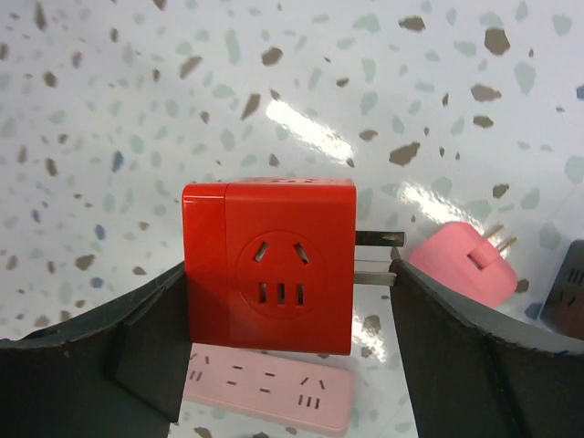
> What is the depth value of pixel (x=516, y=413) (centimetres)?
6.3
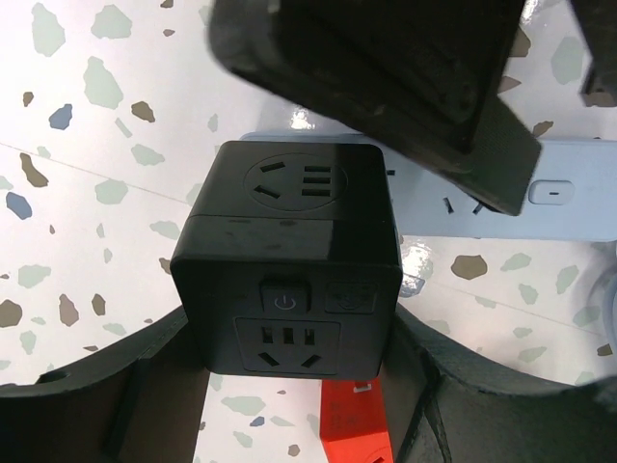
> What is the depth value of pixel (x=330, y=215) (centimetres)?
10.1
